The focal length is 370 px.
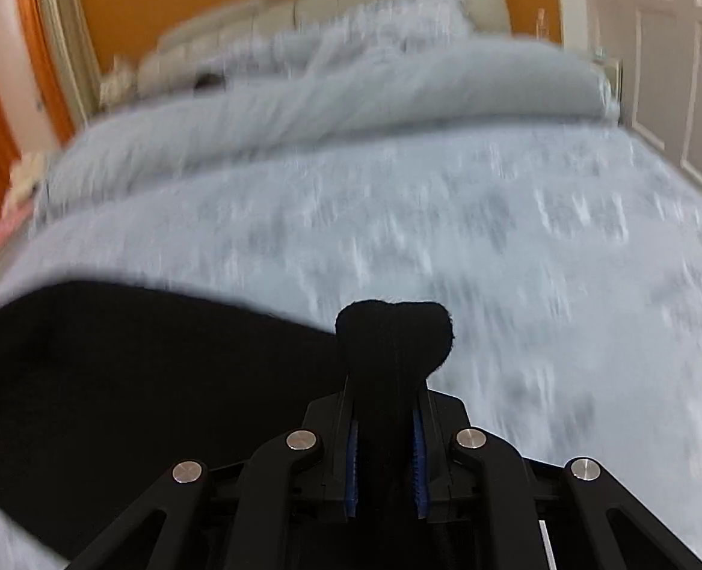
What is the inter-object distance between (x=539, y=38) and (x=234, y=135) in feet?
5.348

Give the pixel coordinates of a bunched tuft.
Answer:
(392, 329)

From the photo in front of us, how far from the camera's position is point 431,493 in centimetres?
6.4

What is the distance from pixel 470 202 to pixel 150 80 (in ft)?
6.092

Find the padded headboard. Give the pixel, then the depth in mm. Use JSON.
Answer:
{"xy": [323, 9], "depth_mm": 1307}

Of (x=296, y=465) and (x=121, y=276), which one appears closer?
(x=296, y=465)

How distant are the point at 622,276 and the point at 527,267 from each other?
104 mm

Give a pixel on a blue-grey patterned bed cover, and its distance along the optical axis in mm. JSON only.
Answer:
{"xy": [564, 293], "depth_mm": 311}

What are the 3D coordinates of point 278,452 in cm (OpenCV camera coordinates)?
(-1.6, 3.6, 7.5)

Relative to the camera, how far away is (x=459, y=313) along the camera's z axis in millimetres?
328

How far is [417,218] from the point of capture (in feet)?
1.506

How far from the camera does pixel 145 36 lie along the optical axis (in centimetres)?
158.7

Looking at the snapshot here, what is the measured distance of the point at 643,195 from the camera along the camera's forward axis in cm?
39.0

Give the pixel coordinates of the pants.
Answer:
(143, 383)

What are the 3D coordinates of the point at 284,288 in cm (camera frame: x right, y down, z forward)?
(-7.4, 0.4, 41.3)

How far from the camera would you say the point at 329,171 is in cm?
63.7

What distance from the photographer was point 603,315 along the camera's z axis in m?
0.278

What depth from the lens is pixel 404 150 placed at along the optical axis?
2.101ft

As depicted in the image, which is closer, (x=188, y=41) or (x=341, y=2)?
(x=341, y=2)

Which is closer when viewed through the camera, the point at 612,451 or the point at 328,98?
the point at 612,451

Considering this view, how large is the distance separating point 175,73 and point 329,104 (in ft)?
2.871
